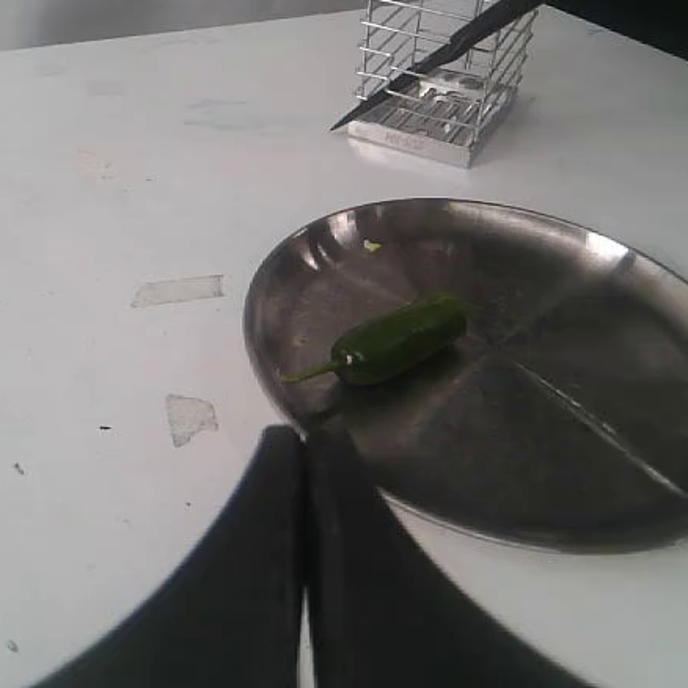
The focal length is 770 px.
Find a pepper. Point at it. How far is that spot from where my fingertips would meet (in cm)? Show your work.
Where the fingertips would meet: pixel (305, 481), depth ~ 12.0 cm
Pepper: pixel (398, 338), depth ~ 35.8 cm
Ahead = object depth - fingertip depth = 35.8 - 12.0 = 23.8 cm
Right of the fingertips ~ 4.6 cm
Down from the fingertips ~ -0.3 cm
Straight-line distance = sqrt(ahead**2 + right**2 + down**2) = sqrt(23.8**2 + 4.6**2 + (-0.3)**2) = 24.2 cm
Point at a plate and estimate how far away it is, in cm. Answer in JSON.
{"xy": [610, 404], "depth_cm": 36.5}
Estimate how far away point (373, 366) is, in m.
0.35
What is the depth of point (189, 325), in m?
0.39
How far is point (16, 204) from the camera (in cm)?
47.8
